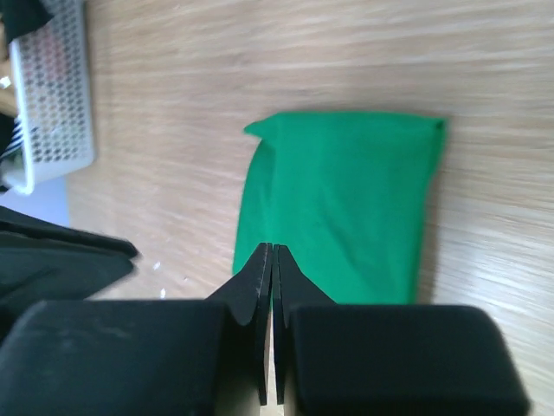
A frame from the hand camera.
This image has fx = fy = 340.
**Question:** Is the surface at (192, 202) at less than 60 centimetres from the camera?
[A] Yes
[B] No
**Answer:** [A]

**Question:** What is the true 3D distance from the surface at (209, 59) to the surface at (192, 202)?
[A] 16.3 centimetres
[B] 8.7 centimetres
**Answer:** [A]

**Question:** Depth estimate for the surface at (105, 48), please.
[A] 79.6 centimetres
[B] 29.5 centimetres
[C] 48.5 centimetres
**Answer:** [C]

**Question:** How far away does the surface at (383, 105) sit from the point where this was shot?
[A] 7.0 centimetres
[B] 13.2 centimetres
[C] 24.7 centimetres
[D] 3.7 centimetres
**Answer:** [C]

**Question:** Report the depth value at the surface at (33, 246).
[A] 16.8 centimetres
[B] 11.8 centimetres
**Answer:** [A]

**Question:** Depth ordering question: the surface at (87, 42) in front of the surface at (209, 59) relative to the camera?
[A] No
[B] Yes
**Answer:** [A]

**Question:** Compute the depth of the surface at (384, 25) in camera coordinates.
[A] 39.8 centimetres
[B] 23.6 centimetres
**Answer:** [B]

